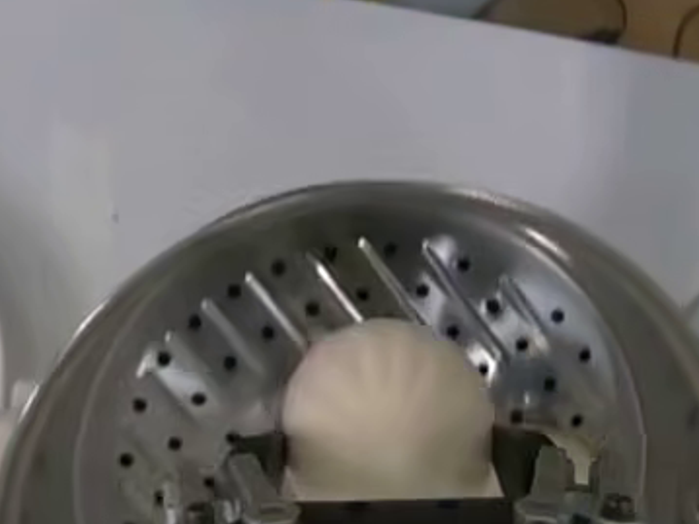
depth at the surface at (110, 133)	0.429m
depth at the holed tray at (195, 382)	0.302m
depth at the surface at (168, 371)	0.300m
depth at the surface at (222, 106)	0.434m
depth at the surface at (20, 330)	0.438m
